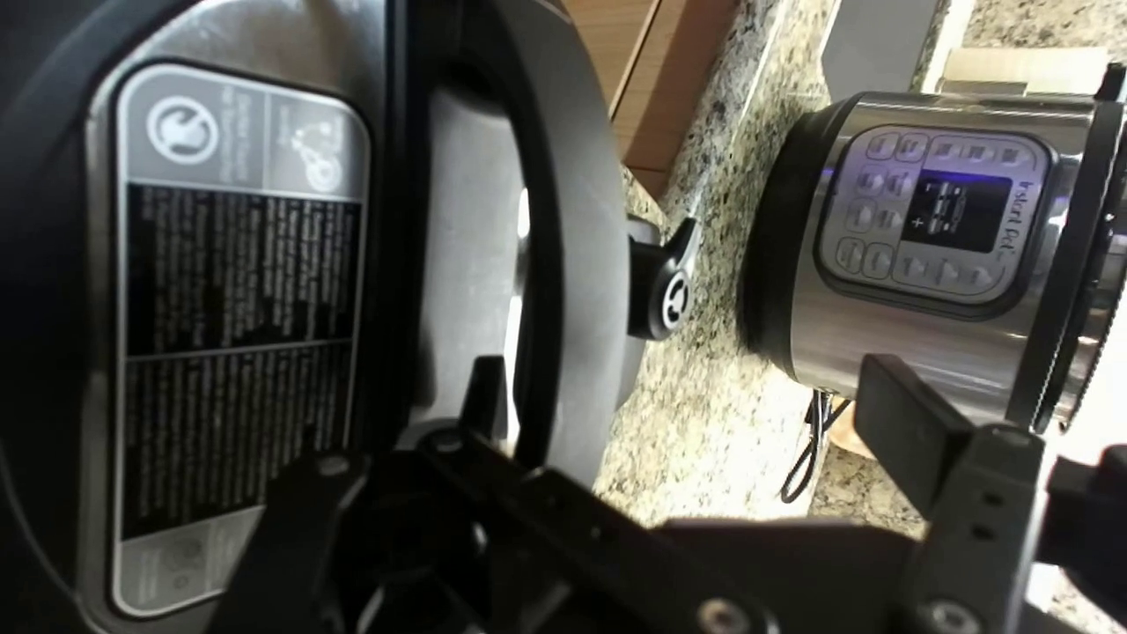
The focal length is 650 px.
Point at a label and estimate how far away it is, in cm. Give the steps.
Pixel: (244, 152)
Endpoints: (118, 340), (356, 343)
Size in pixels = √((356 − 118)² + (343 − 340)²) = 238 px
Actual size ≈ 4.5 cm
Depth = focal length × actual size / size in pixels = 650 × 4.5 / 238 = 12.3 cm
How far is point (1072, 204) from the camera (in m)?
0.34
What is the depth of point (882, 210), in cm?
39.4
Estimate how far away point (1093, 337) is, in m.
0.36
